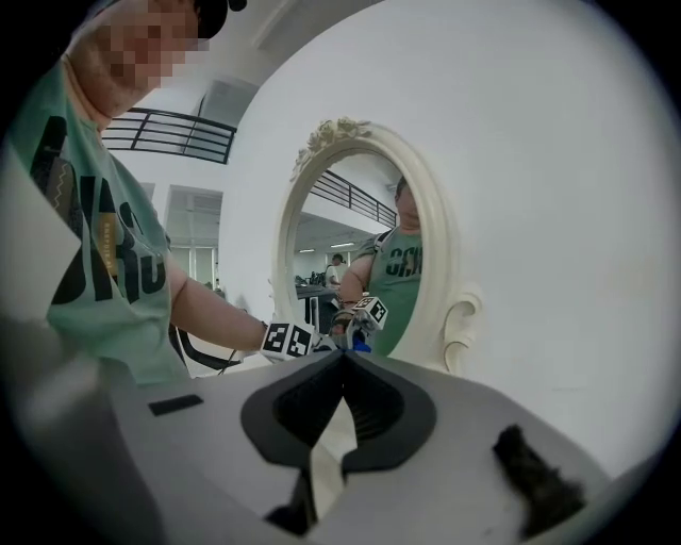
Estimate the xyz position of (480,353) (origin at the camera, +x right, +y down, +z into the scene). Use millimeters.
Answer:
(178, 108, 159)

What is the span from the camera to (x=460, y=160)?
0.537 feet

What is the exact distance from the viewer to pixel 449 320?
0.607ft

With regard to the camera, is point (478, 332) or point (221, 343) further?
point (221, 343)

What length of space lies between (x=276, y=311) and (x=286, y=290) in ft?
0.302

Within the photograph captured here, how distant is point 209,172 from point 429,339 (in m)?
3.111

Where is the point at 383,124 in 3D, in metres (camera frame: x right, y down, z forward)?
(0.072, -0.270, 0.227)

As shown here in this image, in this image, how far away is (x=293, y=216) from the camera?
1.652 feet

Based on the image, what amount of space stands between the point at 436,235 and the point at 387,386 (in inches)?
7.69

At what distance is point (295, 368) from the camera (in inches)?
3.02

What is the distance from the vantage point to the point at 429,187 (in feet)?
0.637

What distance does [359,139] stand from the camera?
0.992 feet

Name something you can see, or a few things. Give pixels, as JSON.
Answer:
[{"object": "mirror", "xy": [367, 256]}]

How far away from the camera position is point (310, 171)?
0.430m

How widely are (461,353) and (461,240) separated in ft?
0.502

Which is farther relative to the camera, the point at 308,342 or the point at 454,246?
the point at 308,342

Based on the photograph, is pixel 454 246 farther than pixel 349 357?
Yes

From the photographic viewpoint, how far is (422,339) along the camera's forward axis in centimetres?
20.8
